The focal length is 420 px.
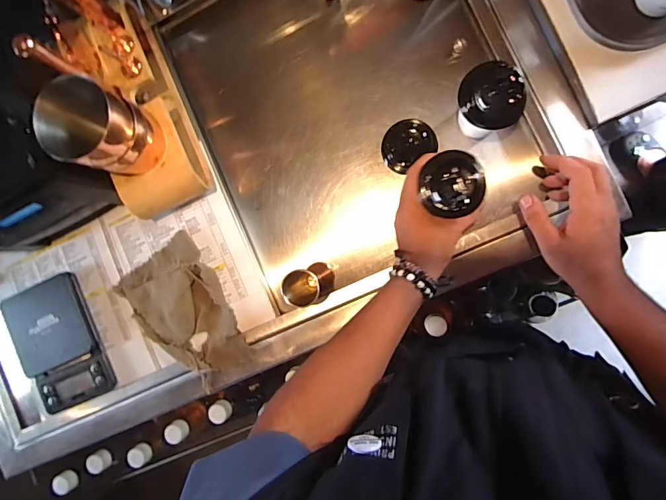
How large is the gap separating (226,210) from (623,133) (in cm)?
122.9

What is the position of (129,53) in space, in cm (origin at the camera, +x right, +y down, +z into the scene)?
(-26.6, -25.7, 54.9)

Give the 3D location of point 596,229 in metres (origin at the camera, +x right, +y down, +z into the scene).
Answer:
(0.270, -0.021, 0.429)

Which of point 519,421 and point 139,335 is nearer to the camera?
point 519,421

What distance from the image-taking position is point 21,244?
1.946 feet

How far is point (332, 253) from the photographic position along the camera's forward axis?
1036 mm

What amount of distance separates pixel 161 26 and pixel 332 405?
1.991 ft

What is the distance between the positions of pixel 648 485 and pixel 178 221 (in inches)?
22.98

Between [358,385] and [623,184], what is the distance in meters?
1.245

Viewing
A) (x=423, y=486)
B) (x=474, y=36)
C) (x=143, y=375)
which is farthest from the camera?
(x=143, y=375)

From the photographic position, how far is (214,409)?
2.136ft

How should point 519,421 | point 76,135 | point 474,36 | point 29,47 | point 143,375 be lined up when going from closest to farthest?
1. point 519,421
2. point 29,47
3. point 76,135
4. point 474,36
5. point 143,375

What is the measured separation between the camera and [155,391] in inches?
24.25

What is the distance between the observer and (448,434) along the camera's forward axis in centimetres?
31.9

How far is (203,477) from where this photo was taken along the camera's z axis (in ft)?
1.197

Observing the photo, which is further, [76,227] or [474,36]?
[76,227]

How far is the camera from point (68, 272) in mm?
625

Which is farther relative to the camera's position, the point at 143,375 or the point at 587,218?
the point at 143,375

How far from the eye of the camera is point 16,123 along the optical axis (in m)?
0.461

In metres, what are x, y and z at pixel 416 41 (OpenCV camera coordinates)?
(0.118, -0.294, 0.594)

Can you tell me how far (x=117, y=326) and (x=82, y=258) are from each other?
117mm

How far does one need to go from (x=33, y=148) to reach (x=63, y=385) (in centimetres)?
36.5

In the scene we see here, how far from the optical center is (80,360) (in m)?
0.625
